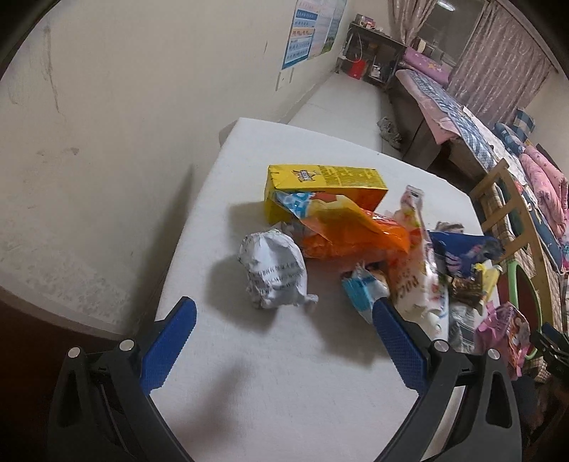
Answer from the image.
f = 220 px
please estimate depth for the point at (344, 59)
approx. 186.0 cm
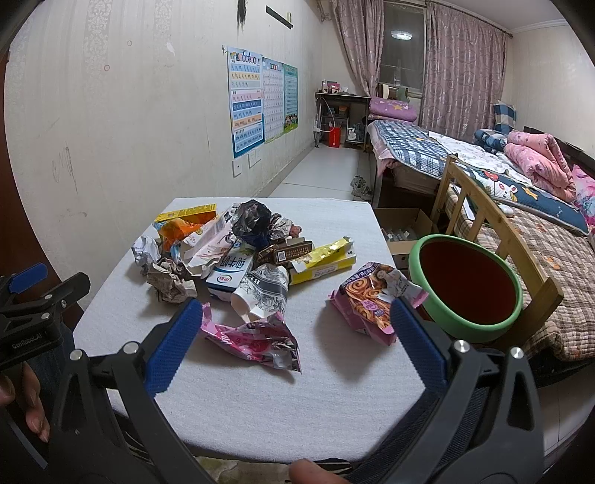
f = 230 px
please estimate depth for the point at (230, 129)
approx. 101.3 cm
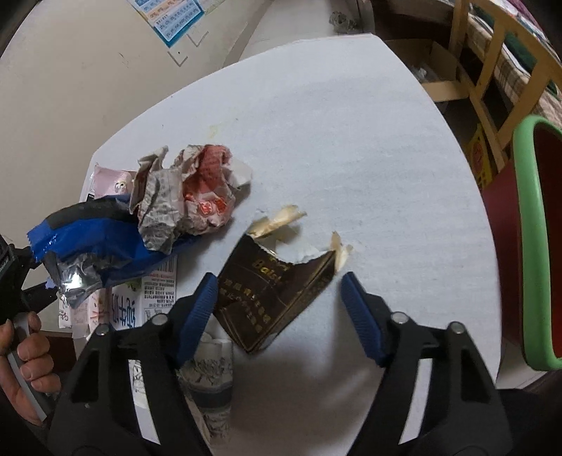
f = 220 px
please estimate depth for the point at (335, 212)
approx. 13.5 cm
